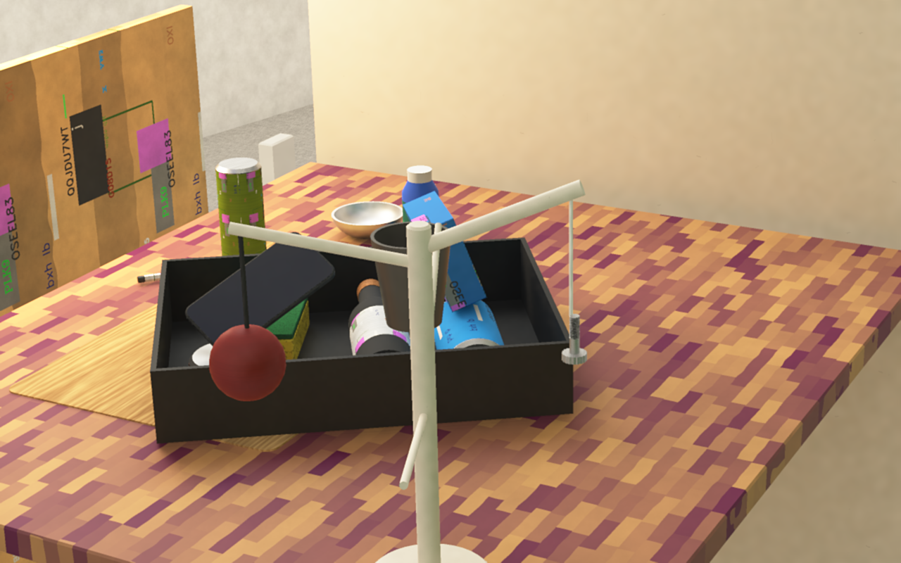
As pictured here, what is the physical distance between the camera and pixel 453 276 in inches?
68.54

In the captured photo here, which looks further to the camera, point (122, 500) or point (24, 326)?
point (24, 326)

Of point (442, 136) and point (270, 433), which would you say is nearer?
point (270, 433)

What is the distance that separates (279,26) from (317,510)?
14.430 ft

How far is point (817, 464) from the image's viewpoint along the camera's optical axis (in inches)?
89.99

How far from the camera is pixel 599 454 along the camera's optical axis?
5.298 feet

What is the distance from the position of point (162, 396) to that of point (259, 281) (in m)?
0.197

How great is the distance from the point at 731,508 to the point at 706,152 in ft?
2.596

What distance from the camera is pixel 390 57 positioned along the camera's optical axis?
239.9 cm

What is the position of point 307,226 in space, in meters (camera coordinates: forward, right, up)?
(2.227, -0.183, 0.070)

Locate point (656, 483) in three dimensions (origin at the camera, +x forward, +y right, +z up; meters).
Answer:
(1.560, 0.184, -0.181)

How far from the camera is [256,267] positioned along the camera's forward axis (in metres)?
1.793

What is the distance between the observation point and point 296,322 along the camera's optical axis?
1821 millimetres

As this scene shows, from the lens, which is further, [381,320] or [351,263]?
[351,263]

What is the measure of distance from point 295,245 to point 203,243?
89.6 cm

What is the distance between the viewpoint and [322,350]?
184.2cm

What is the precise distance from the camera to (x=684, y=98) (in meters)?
2.205
